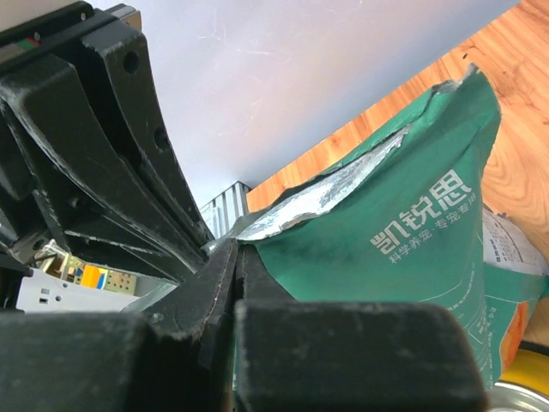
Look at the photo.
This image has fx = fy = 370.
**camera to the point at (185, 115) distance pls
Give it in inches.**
23.2 in

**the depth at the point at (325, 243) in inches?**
5.4 in

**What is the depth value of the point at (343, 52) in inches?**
21.4 in

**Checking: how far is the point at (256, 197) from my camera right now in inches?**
27.4 in

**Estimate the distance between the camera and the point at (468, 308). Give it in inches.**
6.6 in

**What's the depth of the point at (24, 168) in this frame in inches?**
4.9 in

